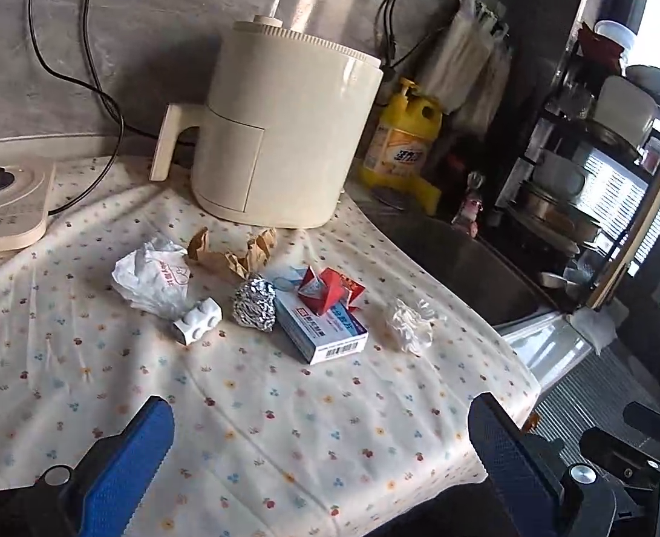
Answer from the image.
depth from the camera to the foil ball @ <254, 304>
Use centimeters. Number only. 30.8
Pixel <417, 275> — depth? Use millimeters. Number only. 497
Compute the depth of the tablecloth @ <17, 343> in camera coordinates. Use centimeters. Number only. 21.6
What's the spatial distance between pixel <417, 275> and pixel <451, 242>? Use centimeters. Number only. 32.4
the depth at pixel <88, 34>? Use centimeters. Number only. 38.5
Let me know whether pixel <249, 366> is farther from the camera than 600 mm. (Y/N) N
